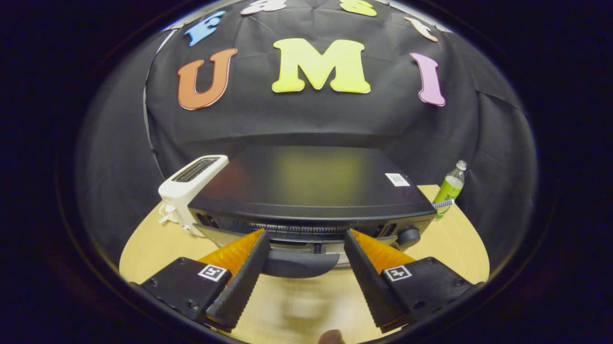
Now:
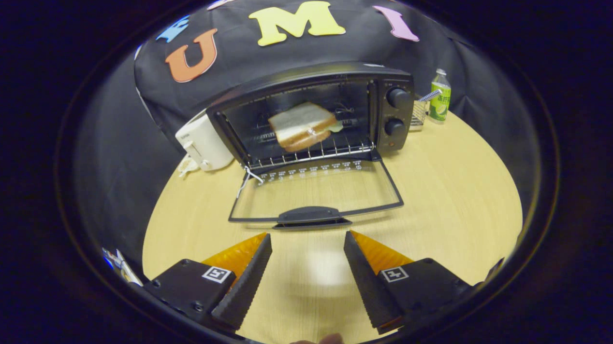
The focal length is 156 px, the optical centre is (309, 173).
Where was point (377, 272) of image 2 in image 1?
on the gripper
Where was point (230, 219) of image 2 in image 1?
hidden
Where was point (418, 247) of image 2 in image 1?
out of view
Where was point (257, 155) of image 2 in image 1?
hidden
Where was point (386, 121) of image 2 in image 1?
hidden
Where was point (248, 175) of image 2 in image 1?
hidden
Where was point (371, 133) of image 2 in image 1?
hidden
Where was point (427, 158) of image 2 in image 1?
hidden
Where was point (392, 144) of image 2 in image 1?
hidden
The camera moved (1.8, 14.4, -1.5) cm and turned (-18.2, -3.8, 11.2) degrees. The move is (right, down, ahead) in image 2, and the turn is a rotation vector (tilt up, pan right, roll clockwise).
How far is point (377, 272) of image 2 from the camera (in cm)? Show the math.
Match in image 1: it moves with the camera, so can't triangulate
Depth ≈ 7.0 cm
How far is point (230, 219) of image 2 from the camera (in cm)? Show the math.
Match in image 1: hidden, so can't triangulate
Depth ≈ 22.2 cm
